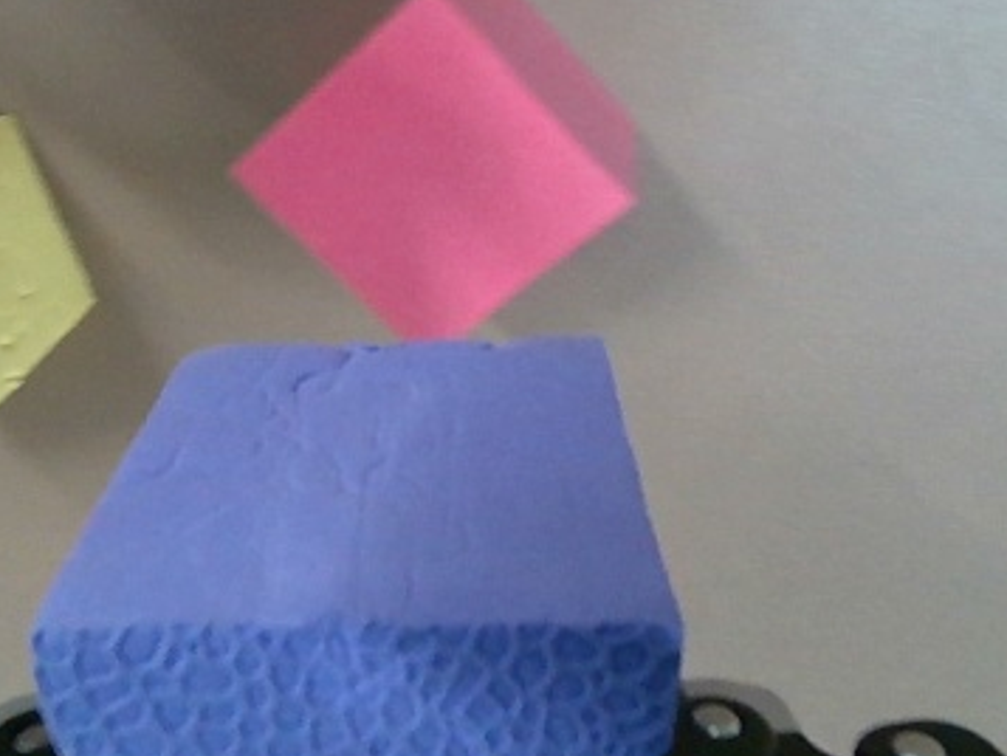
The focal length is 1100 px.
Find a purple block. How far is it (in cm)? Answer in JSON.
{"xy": [359, 627], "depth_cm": 10.0}
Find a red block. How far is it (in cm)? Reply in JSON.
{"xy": [458, 156], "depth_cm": 21.7}
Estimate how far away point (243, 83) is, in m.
0.282
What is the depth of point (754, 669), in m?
0.325
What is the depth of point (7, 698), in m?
0.371
